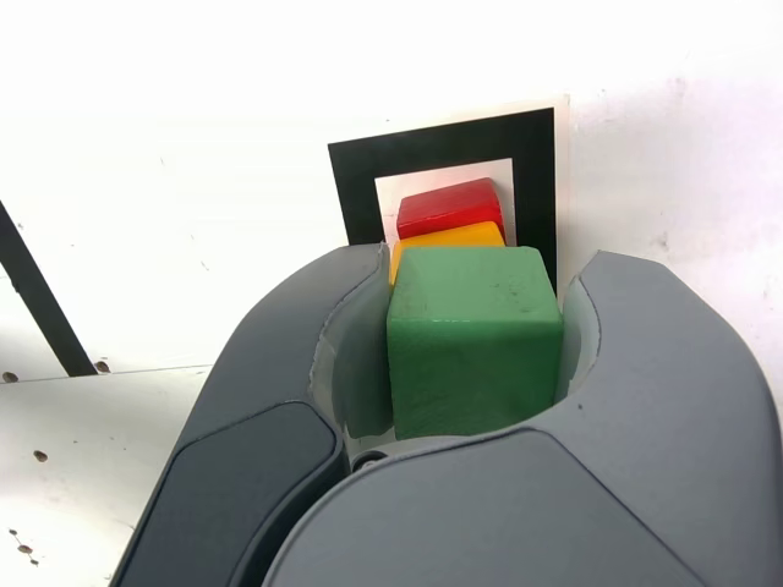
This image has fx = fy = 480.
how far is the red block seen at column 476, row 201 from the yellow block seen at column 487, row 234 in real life 1.9 centimeters
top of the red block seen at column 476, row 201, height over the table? 4.1 centimeters
